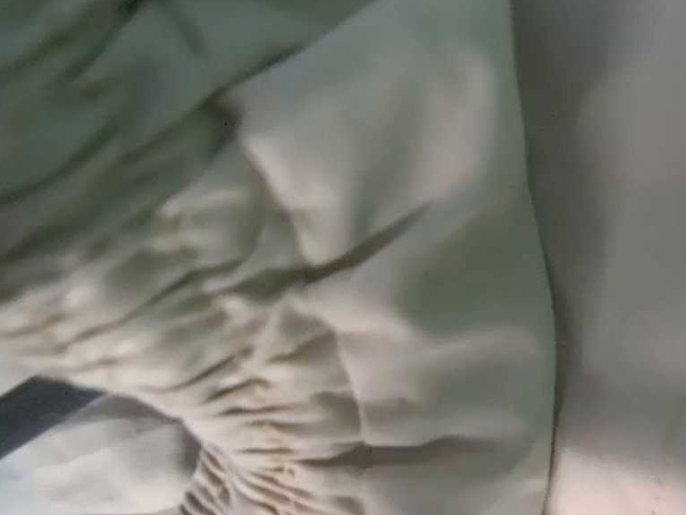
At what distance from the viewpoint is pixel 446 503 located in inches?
4.55

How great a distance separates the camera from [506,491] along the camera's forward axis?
0.116 m

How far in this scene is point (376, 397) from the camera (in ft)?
0.371

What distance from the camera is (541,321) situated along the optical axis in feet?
0.373

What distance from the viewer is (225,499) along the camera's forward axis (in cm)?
15.5

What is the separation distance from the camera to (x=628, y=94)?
108mm

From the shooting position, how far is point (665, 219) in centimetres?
10.4

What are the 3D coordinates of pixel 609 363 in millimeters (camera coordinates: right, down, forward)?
(53, 19, 111)

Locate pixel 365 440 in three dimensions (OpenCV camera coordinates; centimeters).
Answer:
(0.5, 3.3, 11.7)

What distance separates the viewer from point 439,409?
0.113 m

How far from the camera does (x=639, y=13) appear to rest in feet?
0.350

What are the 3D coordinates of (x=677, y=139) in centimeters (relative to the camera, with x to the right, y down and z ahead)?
(6.0, -2.1, 10.2)
